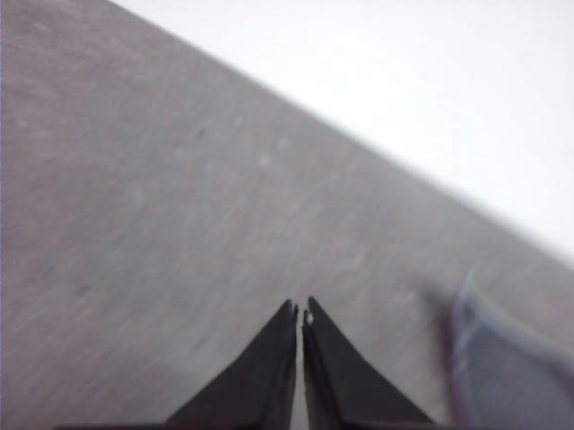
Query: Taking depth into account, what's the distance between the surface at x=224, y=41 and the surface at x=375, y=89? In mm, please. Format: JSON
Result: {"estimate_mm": 253}
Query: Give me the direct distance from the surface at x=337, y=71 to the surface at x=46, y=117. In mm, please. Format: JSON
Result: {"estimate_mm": 455}
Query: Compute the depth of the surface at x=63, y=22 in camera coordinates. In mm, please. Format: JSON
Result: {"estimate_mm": 460}
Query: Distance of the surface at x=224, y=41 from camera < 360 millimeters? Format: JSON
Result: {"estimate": false}
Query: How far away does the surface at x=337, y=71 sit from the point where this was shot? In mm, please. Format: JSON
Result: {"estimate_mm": 659}
